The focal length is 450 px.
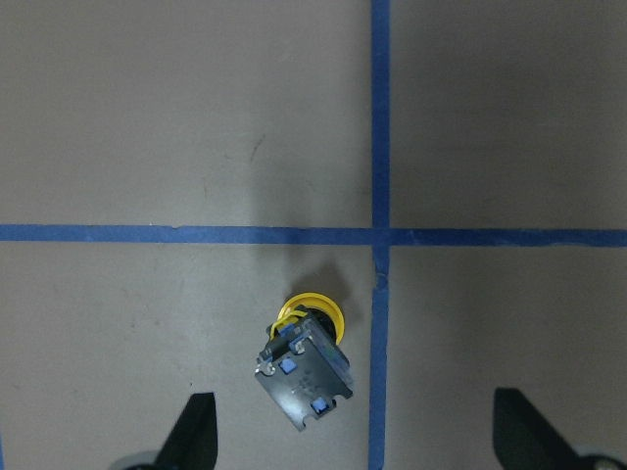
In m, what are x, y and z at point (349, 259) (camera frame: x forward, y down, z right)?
(0.251, 0.014, 0.017)

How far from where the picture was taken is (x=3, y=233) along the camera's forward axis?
0.252 meters

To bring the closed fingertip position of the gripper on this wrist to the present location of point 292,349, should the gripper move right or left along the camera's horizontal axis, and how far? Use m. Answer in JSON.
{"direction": "left", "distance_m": 0.022}

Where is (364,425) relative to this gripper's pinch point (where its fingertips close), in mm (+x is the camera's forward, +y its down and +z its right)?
(107, 54, 16)

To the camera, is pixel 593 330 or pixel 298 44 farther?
pixel 593 330

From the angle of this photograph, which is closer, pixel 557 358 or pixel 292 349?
pixel 292 349

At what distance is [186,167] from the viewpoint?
245 millimetres

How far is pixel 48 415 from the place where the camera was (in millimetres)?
269

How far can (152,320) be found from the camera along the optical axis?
259 millimetres

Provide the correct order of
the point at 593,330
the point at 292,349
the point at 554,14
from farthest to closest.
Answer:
the point at 593,330 > the point at 554,14 > the point at 292,349

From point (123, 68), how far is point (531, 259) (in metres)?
0.242

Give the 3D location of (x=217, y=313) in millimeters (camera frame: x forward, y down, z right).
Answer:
(257, 45, -57)

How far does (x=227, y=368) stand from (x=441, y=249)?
0.139 meters

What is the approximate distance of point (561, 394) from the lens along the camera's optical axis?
0.861ft

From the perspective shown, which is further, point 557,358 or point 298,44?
point 557,358

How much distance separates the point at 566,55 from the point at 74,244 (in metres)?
0.282

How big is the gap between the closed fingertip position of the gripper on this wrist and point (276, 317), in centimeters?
10.4

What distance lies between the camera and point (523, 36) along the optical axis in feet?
0.758

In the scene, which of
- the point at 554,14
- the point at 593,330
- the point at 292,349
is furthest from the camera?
the point at 593,330

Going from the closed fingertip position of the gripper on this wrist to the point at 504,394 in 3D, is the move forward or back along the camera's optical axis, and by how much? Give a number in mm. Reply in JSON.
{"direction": "back", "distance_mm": 22}

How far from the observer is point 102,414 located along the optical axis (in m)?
0.268

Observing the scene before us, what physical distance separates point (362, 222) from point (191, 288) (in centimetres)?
10.3

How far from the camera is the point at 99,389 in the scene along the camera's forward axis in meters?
0.265

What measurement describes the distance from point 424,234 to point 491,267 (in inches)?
1.65

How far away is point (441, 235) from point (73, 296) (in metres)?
0.209

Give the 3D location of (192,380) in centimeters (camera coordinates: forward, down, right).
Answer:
(26.3, 8.5, -7.3)

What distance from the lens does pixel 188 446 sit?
0.378ft
